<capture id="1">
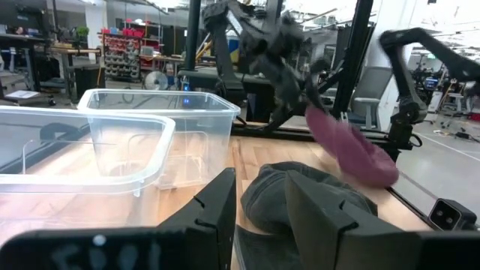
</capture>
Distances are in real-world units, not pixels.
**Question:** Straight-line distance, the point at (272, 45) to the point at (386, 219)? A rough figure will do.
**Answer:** Around 17 in.

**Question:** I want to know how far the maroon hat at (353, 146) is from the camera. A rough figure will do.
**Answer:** About 22 in.

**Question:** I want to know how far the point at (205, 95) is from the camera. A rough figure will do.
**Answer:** Its depth is about 21 in.

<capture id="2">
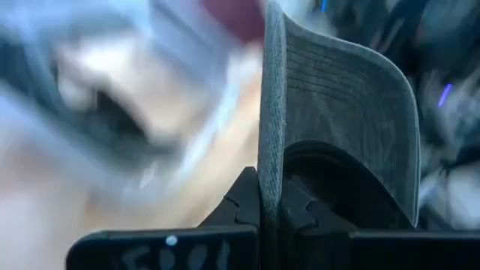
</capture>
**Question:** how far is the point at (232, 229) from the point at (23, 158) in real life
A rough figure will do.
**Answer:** The distance is about 16 in.

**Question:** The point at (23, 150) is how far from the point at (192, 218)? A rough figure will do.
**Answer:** About 10 in apart.

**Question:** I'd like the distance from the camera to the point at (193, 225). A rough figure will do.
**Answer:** Estimated at 15 in.

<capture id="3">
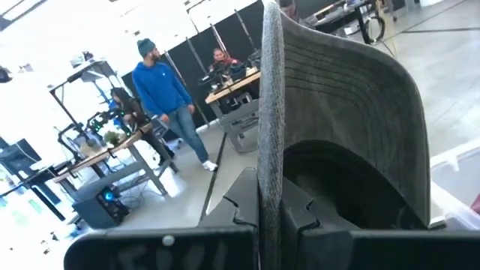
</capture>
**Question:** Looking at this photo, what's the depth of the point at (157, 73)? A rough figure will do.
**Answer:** Estimated at 103 in.

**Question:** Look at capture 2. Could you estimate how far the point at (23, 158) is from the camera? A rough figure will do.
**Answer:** Around 12 in.

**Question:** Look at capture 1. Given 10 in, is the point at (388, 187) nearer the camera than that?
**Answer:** nope

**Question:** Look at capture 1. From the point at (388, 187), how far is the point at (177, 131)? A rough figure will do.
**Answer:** It comes to 18 in.

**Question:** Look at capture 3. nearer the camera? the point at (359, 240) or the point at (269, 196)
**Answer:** Closer: the point at (359, 240)

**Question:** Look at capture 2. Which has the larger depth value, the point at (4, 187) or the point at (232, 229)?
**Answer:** It's the point at (4, 187).

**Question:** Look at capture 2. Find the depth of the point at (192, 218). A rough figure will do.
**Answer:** Depth: 16 in.

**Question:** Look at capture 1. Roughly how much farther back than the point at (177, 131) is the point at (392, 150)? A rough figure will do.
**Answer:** My estimate is 16 in.

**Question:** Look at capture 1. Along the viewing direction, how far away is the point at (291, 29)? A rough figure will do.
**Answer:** 21 in or so.

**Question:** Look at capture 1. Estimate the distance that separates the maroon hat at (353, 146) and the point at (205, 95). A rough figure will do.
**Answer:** My estimate is 14 in.

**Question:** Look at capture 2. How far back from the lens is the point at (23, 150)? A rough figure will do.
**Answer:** I'd estimate 12 in.

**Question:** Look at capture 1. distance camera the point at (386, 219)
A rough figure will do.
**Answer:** 17 in, roughly.

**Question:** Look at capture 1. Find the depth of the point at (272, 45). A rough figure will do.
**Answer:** The camera is 22 in from the point at (272, 45).

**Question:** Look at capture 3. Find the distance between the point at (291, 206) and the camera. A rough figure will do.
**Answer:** Estimated at 3 in.

